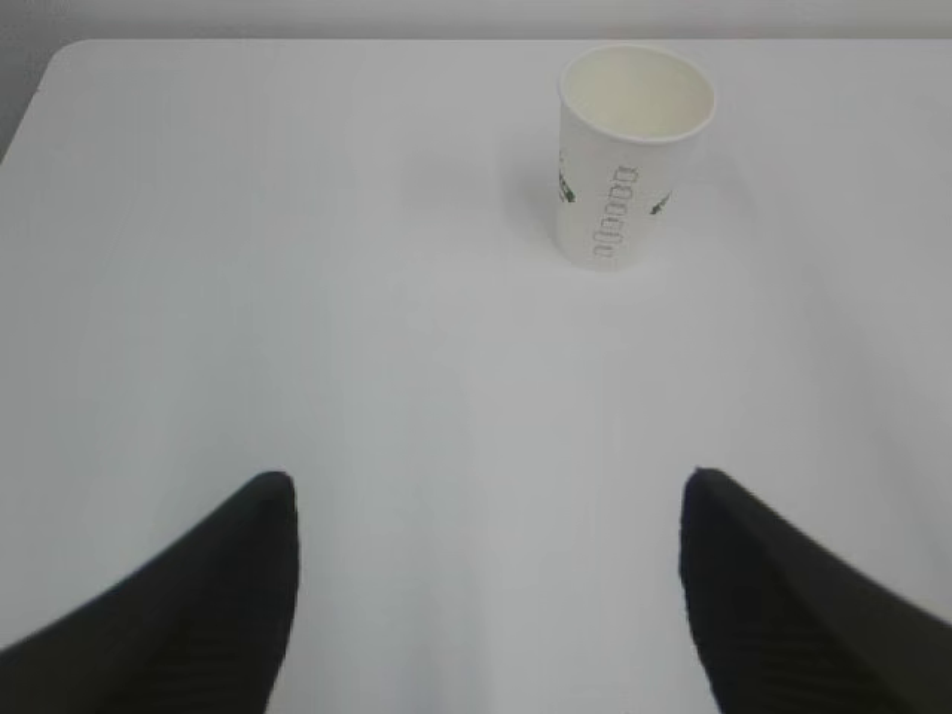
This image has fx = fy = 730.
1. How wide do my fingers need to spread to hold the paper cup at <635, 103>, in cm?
Approx. 7.1 cm
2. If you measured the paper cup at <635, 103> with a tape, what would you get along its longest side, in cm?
Approx. 12.7 cm
